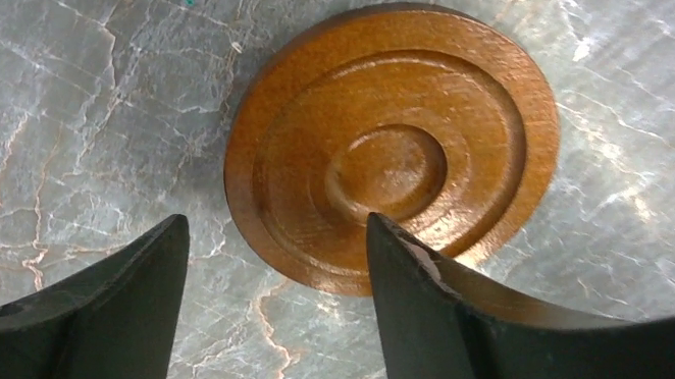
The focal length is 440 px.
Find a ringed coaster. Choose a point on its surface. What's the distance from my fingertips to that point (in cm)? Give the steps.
Where the fingertips would meet: pixel (275, 223), depth ≈ 14.9 cm
Ringed coaster: pixel (396, 123), depth ≈ 13.9 cm
Ahead = object depth - fingertip depth = 13.9 - 14.9 = -1.0 cm
Right of the fingertips ≈ 3.8 cm
Down from the fingertips ≈ -3.3 cm
Distance = sqrt(ahead^2 + right^2 + down^2) = sqrt((-1.0)^2 + 3.8^2 + (-3.3)^2) = 5.1 cm
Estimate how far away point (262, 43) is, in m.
0.133
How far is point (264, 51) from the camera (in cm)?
13.4
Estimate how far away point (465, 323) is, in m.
0.069
